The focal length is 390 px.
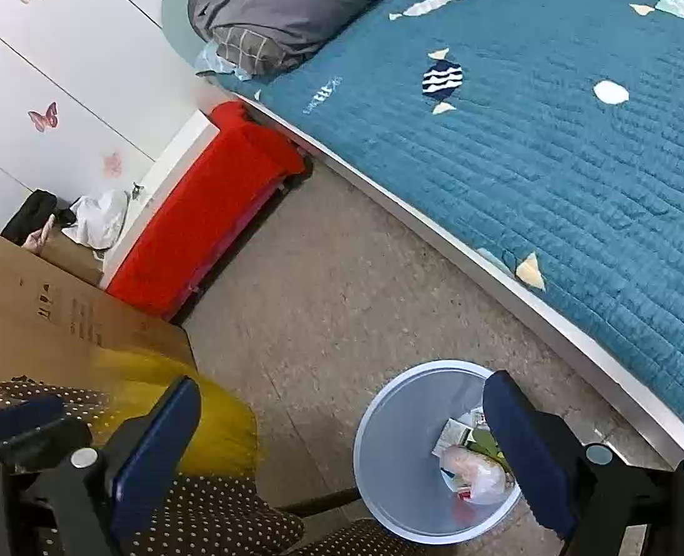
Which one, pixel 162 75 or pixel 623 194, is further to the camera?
pixel 162 75

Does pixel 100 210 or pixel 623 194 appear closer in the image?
pixel 623 194

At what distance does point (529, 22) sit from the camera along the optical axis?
430mm

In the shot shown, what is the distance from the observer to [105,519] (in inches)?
2.07

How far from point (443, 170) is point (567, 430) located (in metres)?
0.379

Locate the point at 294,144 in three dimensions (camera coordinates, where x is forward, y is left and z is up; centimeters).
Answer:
(123.3, 15.9, 44.7)

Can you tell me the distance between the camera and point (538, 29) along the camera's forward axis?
1.356ft

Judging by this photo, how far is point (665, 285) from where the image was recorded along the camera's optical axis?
0.218 metres

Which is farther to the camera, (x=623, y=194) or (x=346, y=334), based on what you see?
(x=346, y=334)

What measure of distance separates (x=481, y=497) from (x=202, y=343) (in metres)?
1.044

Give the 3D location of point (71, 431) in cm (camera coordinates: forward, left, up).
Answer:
(12.5, 11.6, -6.6)

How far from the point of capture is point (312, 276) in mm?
1102

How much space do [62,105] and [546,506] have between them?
1.591 metres

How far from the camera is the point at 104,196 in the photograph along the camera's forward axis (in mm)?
1228

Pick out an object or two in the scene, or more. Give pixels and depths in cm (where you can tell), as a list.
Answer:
- cardboard box (47, 324): 80.6 cm
- bin (390, 449): 56.0 cm
- yellow bag (208, 423)
- orange-and-white bag (473, 475): 57.8 cm

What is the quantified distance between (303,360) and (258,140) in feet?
2.262

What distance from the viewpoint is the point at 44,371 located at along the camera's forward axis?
821mm

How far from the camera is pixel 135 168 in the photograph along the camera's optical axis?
131.8 centimetres
